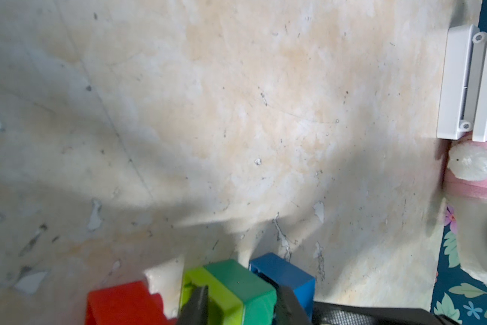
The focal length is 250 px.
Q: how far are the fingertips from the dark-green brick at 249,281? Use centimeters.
1.8
